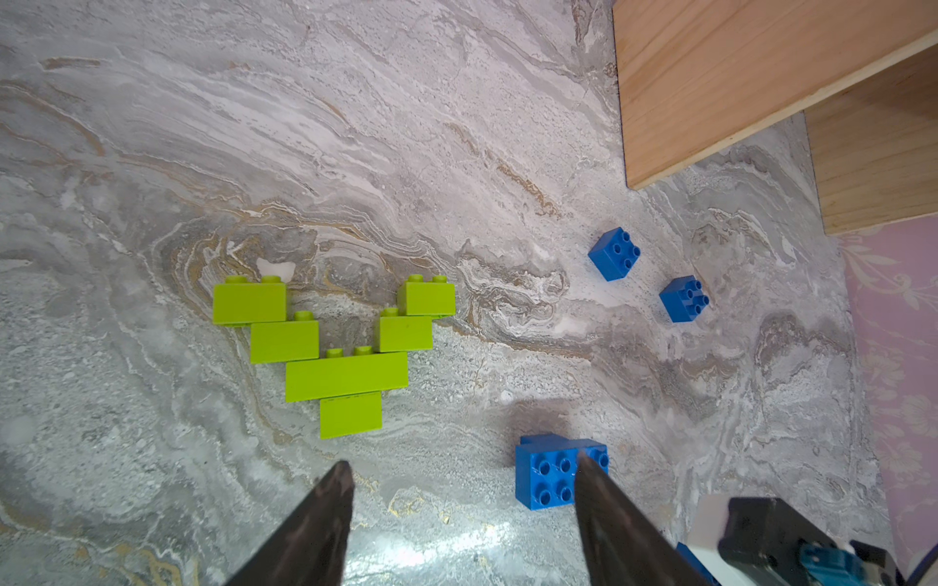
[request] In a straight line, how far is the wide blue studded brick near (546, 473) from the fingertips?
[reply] The wide blue studded brick near (546, 473) is 0.136 meters away.
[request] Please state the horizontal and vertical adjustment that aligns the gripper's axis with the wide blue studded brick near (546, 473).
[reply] The sideways and vertical offset from the gripper's axis to the wide blue studded brick near (546, 473) is 0.051 meters to the right and 0.103 meters down.
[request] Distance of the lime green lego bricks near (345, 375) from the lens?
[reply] Close to 0.180 meters.
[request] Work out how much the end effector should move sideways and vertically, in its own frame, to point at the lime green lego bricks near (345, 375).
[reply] The in-plane displacement from the gripper axis to the lime green lego bricks near (345, 375) amounts to 0.066 meters to the left and 0.034 meters down.
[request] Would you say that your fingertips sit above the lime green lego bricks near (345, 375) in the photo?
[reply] No.
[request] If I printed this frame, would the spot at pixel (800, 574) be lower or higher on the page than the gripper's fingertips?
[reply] The spot at pixel (800, 574) is lower in the frame.
